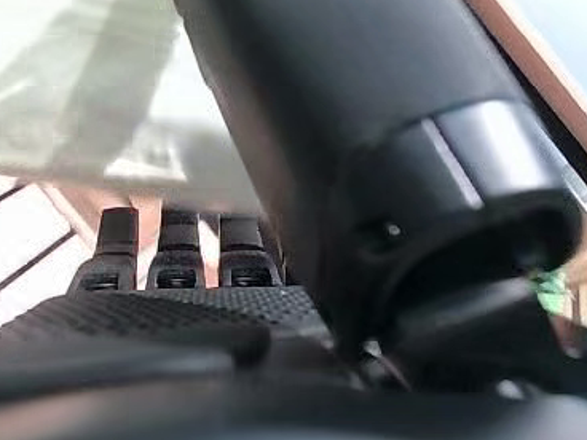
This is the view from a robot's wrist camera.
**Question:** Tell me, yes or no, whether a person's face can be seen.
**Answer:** No, there is no face in view.

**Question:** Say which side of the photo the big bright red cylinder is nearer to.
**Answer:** The big cylinder is black rather than red, and it is nearer to the right side.

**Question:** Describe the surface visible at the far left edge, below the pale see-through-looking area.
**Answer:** It is a pale, whitish surface crossed by dark lines.

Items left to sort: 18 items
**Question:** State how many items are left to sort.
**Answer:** 18 items

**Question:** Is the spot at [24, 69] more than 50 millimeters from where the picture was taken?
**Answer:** yes

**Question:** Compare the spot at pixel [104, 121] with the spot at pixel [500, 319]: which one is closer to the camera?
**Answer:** The spot at pixel [500, 319] sits closer.

